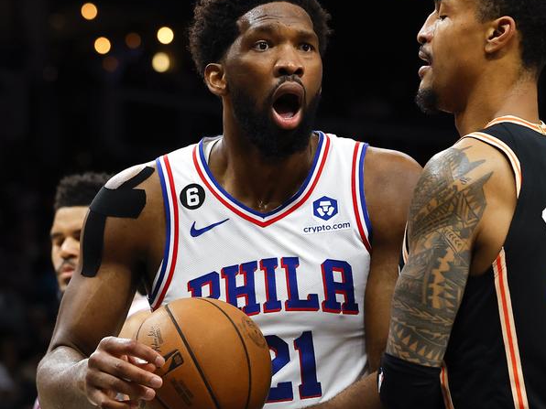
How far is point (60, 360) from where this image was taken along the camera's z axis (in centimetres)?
654

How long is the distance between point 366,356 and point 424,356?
1.76 m

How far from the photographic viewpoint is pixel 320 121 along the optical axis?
27.6 m

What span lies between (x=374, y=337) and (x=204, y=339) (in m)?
1.12

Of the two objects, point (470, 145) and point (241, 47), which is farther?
point (241, 47)

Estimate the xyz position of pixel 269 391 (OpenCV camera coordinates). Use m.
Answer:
(-0.01, 0.59, 6.64)

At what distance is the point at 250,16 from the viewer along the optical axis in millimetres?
7197

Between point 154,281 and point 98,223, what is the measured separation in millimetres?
280

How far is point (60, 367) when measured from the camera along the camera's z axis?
6454 mm

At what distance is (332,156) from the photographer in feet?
23.8

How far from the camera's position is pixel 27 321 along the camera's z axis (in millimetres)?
21006

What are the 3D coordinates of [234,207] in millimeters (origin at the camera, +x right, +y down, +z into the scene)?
(-131, 9, 7070)

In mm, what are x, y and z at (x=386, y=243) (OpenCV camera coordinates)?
(369, 128, 6829)

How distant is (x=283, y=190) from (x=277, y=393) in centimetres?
79

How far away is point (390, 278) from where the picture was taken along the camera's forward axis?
6754 millimetres

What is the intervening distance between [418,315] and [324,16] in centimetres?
261

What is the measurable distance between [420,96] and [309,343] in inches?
46.8

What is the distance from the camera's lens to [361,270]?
6828 millimetres

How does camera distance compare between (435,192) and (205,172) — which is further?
(205,172)

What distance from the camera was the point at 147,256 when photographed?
697 cm

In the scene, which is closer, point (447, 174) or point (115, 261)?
point (447, 174)
